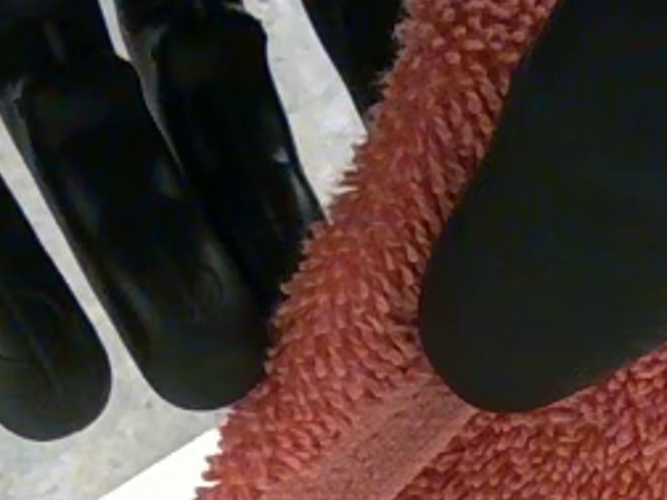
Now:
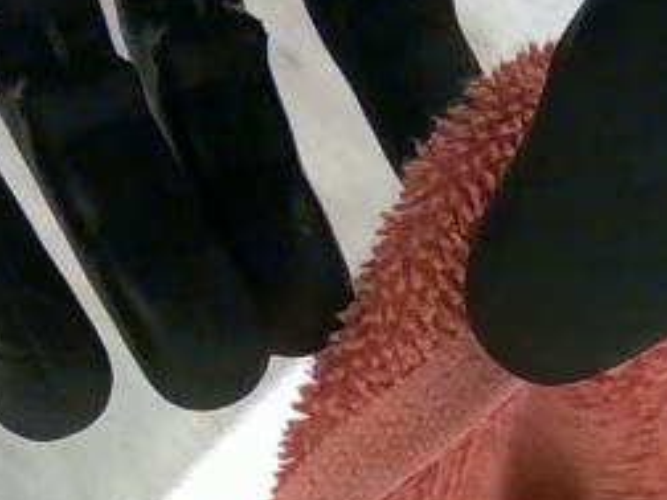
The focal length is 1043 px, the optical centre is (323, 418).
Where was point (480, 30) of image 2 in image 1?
hidden
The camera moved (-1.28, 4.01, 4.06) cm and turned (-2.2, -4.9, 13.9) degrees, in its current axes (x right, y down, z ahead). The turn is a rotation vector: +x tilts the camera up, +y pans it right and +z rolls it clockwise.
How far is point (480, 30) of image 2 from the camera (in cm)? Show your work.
Match in image 1: hidden, so can't triangulate
Depth by eye ≈ 72.7 cm
